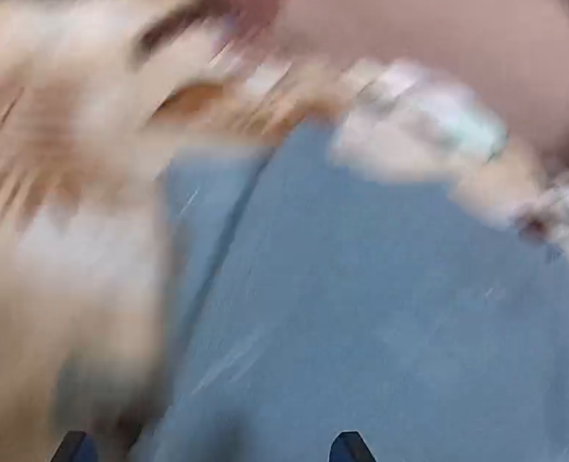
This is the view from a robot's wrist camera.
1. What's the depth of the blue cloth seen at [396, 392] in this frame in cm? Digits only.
22.1
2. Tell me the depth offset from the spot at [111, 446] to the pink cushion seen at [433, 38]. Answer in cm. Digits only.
29.2
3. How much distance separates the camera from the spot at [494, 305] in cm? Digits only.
29.6
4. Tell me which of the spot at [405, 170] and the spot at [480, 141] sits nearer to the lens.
spot at [405, 170]
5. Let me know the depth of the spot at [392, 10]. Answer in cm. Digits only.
44.0
